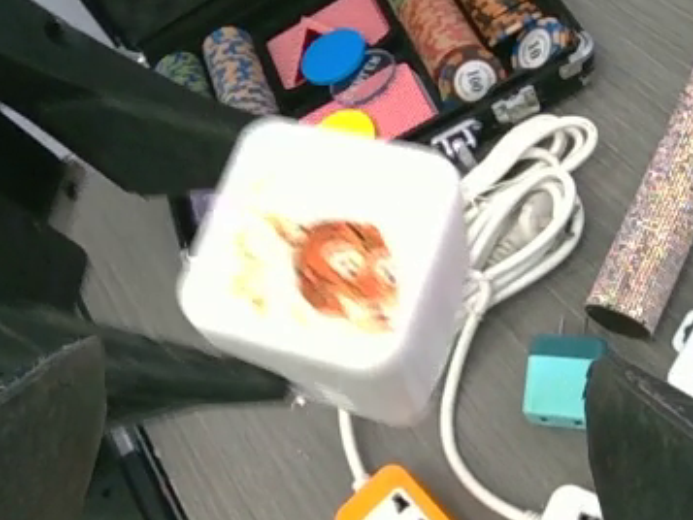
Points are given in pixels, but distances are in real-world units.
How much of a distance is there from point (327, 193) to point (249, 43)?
468mm

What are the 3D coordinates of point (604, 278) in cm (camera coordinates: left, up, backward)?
(-13.9, -1.0, -44.8)

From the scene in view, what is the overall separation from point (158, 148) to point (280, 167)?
4.5cm

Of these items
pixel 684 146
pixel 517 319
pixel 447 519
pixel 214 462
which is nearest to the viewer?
pixel 447 519

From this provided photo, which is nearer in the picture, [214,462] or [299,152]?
[299,152]

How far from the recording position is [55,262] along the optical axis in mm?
244

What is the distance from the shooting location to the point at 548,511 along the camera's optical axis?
0.407 m

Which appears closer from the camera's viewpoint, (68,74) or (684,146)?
(68,74)

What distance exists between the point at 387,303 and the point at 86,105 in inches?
3.73

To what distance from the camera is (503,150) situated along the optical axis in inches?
20.28

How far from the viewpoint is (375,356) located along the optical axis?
0.592 ft

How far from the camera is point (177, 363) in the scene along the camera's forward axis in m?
0.202

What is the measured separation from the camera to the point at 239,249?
0.640 feet

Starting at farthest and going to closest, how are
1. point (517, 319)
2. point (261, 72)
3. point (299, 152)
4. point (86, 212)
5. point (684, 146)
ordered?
point (86, 212) → point (261, 72) → point (517, 319) → point (684, 146) → point (299, 152)

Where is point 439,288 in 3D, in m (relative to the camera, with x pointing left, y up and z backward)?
(-0.022, -0.007, -0.193)

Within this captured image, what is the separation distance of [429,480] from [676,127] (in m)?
0.241

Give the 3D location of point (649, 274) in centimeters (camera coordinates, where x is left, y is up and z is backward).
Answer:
(-15.9, -0.8, -43.7)

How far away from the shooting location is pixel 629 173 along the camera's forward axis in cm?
50.6

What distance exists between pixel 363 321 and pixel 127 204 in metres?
0.514

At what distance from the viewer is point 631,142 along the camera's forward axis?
51.5 centimetres

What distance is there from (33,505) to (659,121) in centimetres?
47.5

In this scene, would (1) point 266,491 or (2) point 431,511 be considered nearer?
(2) point 431,511

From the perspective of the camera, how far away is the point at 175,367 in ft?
0.663
